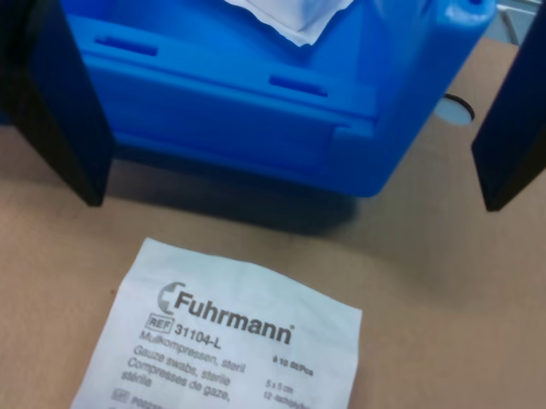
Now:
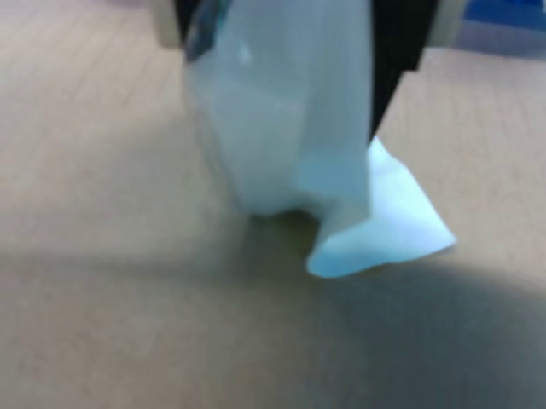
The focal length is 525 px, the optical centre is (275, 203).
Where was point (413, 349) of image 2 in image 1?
out of view
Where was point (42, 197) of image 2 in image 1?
out of view
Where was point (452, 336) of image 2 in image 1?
out of view
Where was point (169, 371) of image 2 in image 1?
out of view
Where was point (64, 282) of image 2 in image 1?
out of view
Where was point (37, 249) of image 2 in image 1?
out of view
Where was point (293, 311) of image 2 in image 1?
out of view
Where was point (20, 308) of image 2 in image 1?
out of view
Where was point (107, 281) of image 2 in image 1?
out of view
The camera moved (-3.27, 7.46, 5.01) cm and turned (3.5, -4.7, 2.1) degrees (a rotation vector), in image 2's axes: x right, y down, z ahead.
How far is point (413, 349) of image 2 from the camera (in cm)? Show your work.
In image 1: out of view, so can't triangulate
Depth by eye ≈ 9.4 cm
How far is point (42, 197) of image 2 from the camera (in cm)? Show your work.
In image 1: out of view, so can't triangulate
Depth by eye ≈ 10.7 cm
